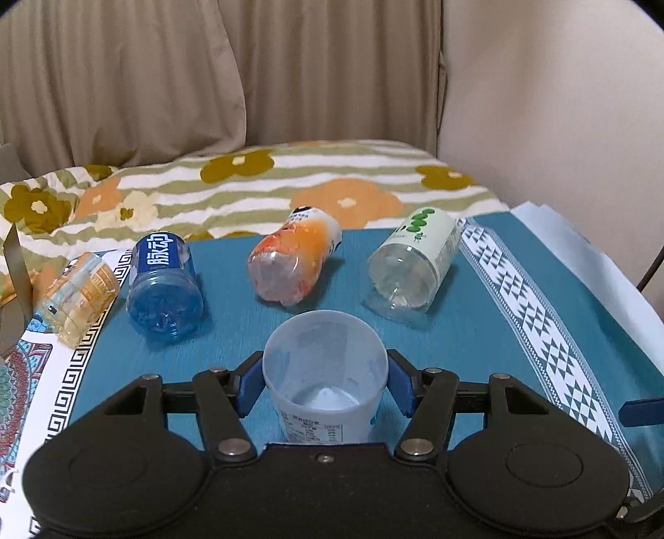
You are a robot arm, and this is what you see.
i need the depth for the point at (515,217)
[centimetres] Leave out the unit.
40.2

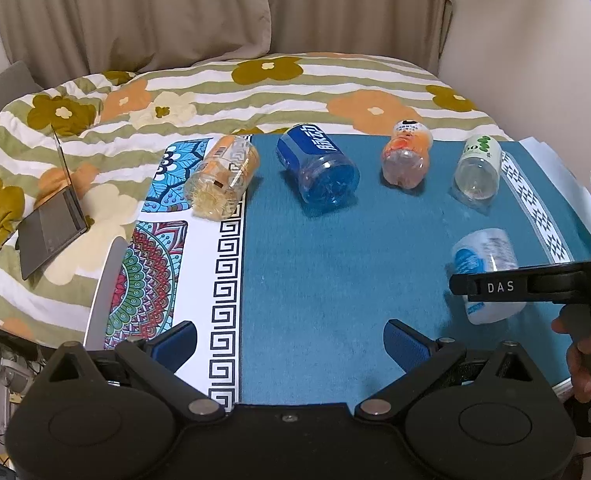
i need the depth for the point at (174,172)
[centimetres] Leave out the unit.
36.0

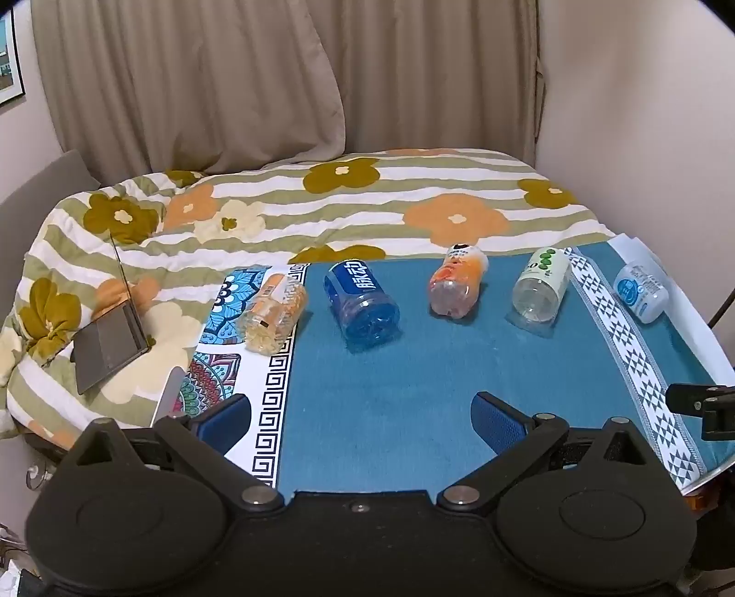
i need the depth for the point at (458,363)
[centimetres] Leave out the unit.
35.9

